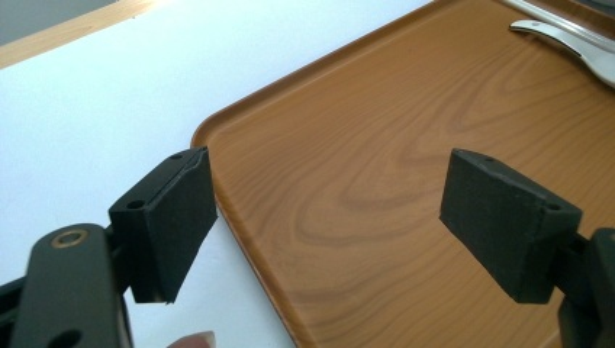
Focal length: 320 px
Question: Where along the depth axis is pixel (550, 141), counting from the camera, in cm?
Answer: ~23.3 cm

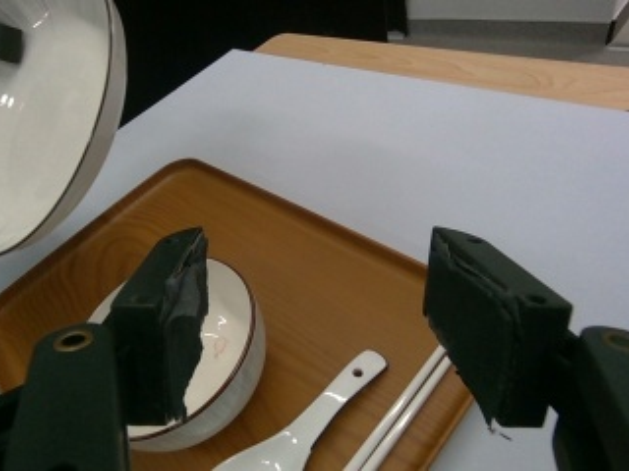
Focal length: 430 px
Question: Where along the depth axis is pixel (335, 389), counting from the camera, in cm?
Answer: ~24.7 cm

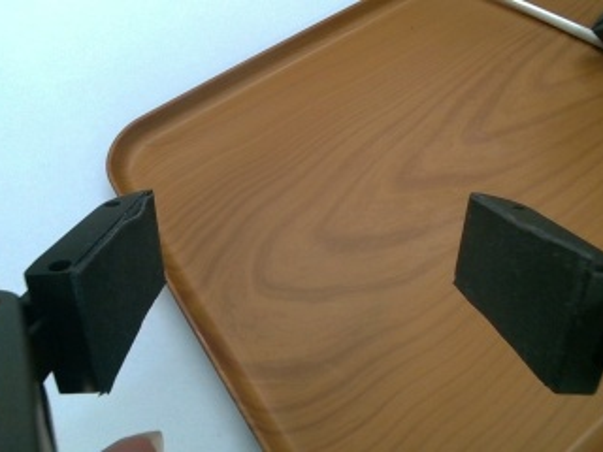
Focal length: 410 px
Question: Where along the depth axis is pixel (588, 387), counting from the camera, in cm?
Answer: ~8.0 cm

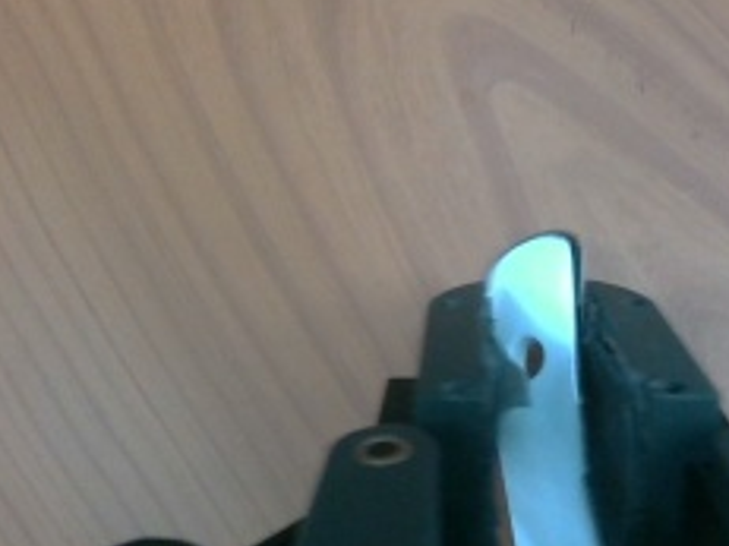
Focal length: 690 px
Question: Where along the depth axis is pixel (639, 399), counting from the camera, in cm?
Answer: ~6.6 cm

